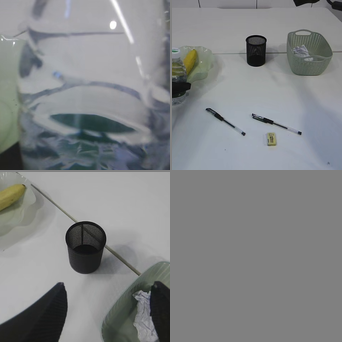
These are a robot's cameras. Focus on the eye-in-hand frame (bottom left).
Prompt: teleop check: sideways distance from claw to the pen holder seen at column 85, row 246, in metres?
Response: Roughly 0.052 metres left.

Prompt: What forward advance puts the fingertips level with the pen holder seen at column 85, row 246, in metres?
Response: 0.309 metres from the fingertips.

